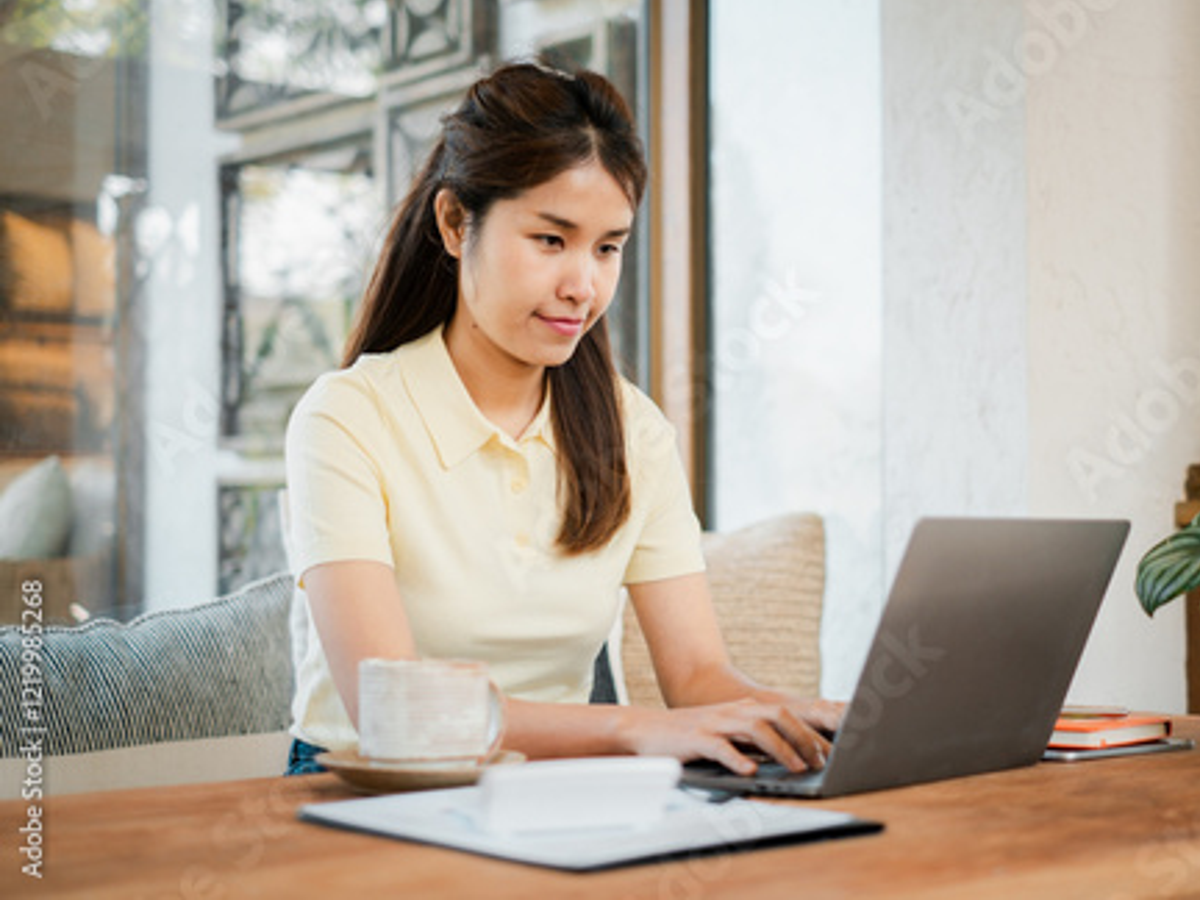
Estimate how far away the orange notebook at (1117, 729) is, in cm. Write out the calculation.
Endpoints: (1053, 728), (1171, 728)
True span ~ 10.0 cm
Span in the image = 1171 - 1053 = 118 px
Focal length ~ 1600 px
Depth = focal length * true span / span in the image = 1600 * 10.0 / 118 = 135.6 cm
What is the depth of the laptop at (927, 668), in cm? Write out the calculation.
Endpoints: (684, 780), (1128, 523)
True span ~ 35.8 cm
Span in the image = sqrt((1128 - 684)**2 + (780 - 523)**2) = 513 px
Depth = focal length * true span / span in the image = 1600 * 35.8 / 513 = 111.7 cm
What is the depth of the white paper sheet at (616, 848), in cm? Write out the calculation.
Endpoints: (302, 819), (883, 827)
True span ~ 32.7 cm
Span in the image = sqrt((883 - 302)**2 + (827 - 819)**2) = 581 px
Depth = focal length * true span / span in the image = 1600 * 32.7 / 581 = 90.1 cm
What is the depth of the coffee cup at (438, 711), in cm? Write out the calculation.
Endpoints: (358, 711), (501, 711)
True span ~ 9.4 cm
Span in the image = 501 - 358 = 143 px
Depth = focal length * true span / span in the image = 1600 * 9.4 / 143 = 105.2 cm
